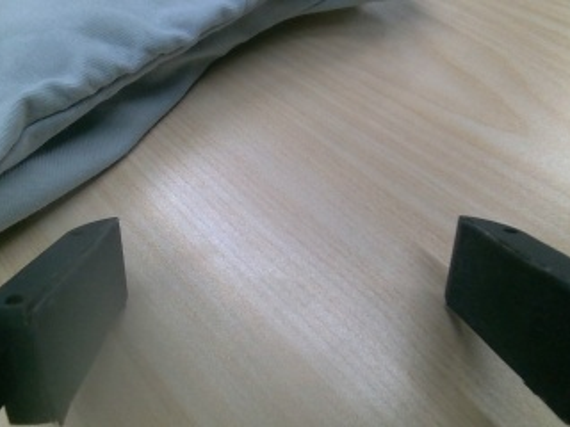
1. Say the depth of point (538, 32). Answer in a sentence.
Looking through the camera, point (538, 32) is about 6.2 inches away.
2. How far is point (499, 184) from where the picture was taken? Answer in a sentence.
The camera is separated from point (499, 184) by 4.8 inches.
3. Depth check: which is nearer the camera, point (116, 50) or point (344, 86)? Answer in a sentence.
Of point (116, 50) and point (344, 86), the lower depth value goes to point (116, 50).
